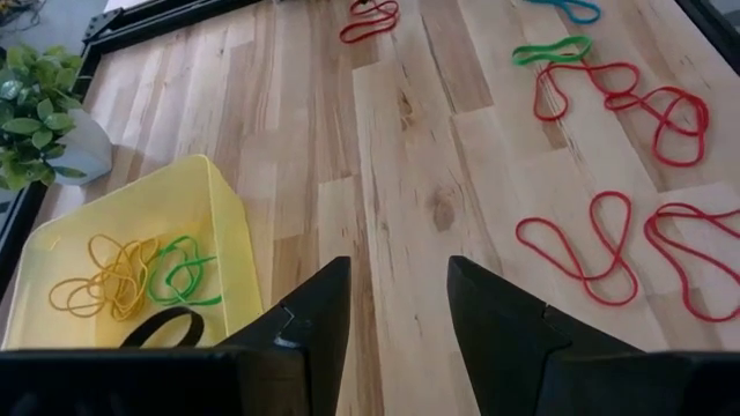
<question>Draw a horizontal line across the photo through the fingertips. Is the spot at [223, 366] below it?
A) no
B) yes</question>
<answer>B) yes</answer>
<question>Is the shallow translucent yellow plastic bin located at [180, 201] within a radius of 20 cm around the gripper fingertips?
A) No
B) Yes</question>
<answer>A) No</answer>
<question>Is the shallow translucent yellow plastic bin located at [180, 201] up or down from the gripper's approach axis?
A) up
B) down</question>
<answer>B) down</answer>
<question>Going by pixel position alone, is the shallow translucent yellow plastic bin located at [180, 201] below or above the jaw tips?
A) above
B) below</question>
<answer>A) above</answer>
